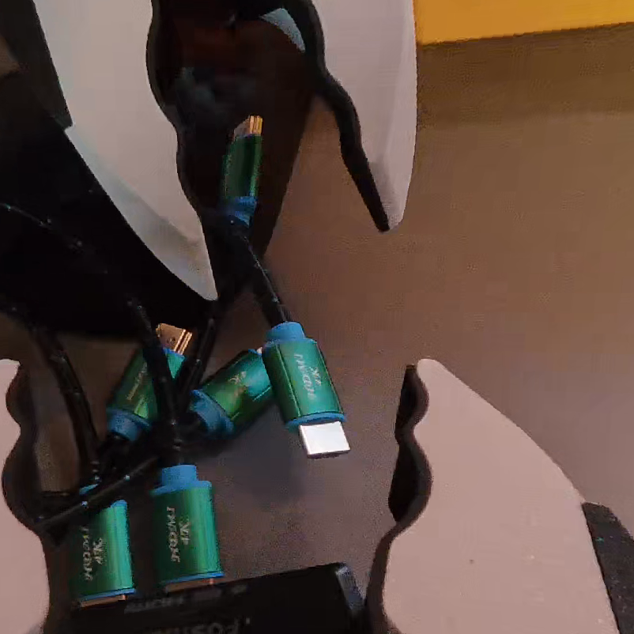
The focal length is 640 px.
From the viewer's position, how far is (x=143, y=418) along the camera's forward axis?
19.5 centimetres

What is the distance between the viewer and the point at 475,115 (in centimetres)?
26.9

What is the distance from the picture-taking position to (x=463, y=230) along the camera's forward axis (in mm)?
242

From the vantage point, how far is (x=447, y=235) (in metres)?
0.242

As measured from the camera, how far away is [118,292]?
0.201m

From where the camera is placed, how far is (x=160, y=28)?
15.8cm

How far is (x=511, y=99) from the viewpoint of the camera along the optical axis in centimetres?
27.0

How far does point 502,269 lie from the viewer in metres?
0.230
